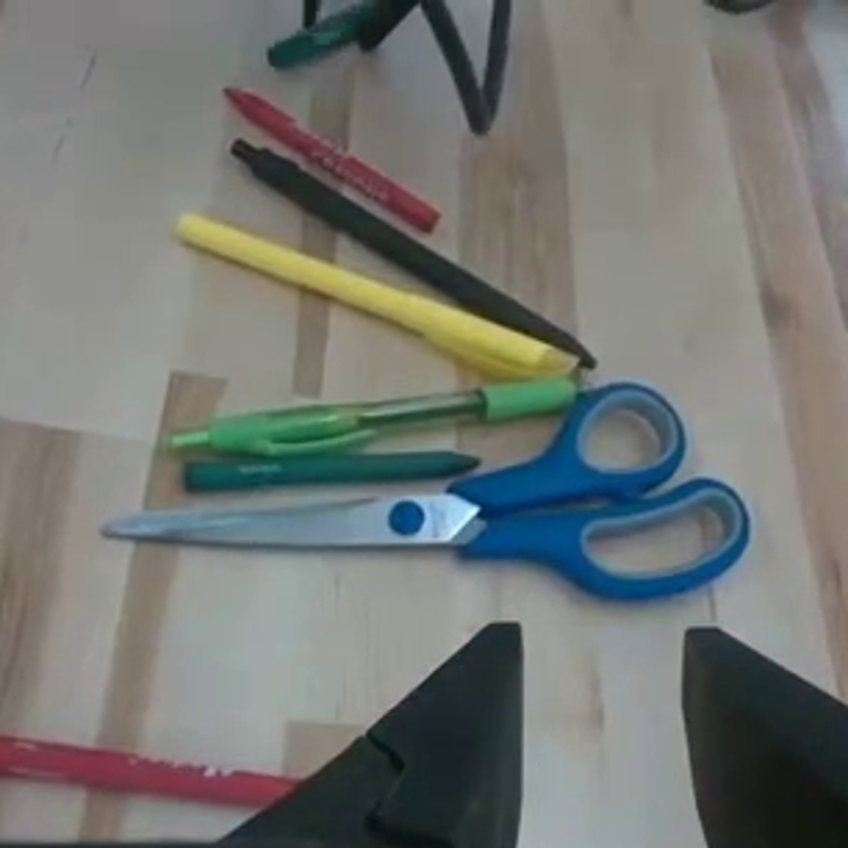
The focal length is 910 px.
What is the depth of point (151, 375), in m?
0.260
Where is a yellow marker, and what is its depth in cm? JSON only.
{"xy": [483, 345], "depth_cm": 30.1}
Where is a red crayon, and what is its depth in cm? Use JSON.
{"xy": [306, 142], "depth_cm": 32.5}
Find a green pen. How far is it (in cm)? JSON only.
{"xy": [306, 430], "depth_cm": 26.1}
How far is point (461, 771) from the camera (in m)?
0.068
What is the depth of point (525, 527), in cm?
27.2
